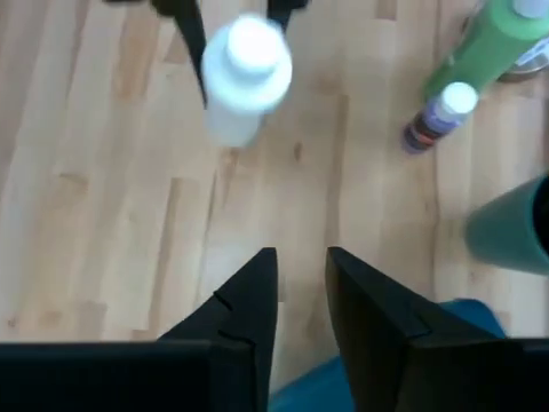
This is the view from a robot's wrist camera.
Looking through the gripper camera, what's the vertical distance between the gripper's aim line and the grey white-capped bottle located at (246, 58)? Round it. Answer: Up: 6 cm.
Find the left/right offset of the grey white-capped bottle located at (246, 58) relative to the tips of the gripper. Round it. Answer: Left: 2 cm.
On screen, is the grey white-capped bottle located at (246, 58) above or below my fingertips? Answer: Above.
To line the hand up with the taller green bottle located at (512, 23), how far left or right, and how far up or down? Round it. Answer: Right: 16 cm, up: 8 cm.
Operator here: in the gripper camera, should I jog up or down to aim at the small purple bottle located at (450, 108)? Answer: Up.
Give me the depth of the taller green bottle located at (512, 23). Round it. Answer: 26 cm.
